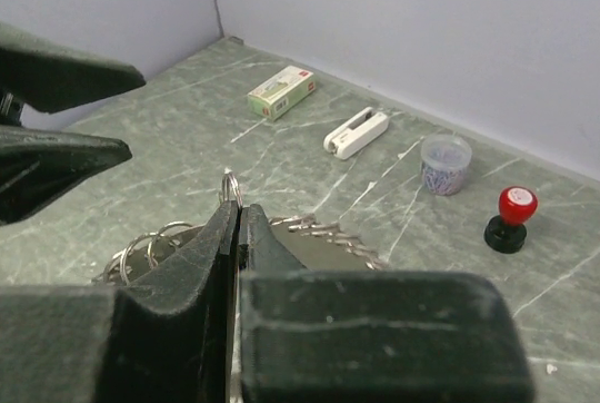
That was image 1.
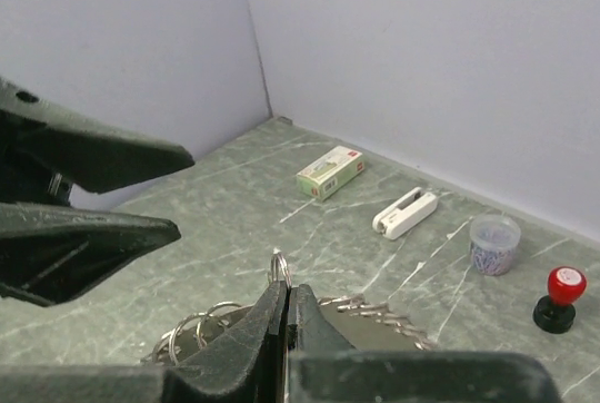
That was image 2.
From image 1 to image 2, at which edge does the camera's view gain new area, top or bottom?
top

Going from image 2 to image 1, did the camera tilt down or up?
down

